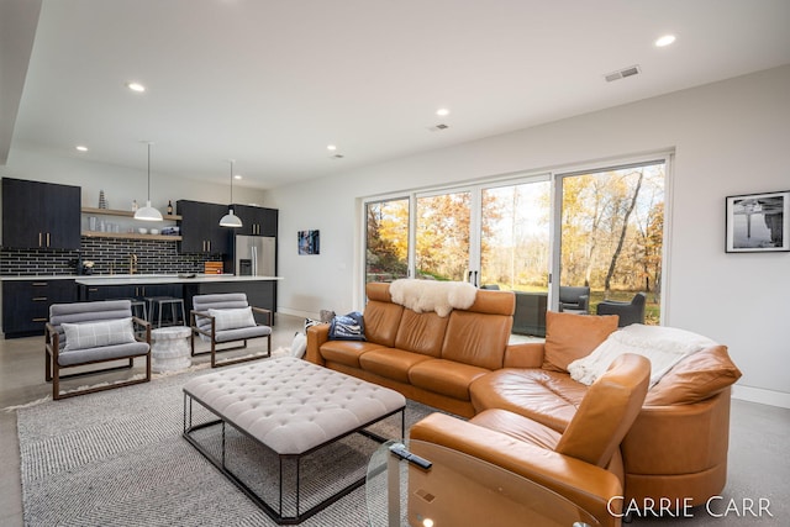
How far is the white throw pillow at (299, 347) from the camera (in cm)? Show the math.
Edge pixels: (301, 332), (296, 358)
Physical size ≈ 28.2 cm
Apparent size = √((301 - 296)² + (358 - 332)²) = 26 px
Focal length ≈ 370 px
Depth = focal length × physical size / apparent size = 370 × 28.2 / 26 = 401.3 cm
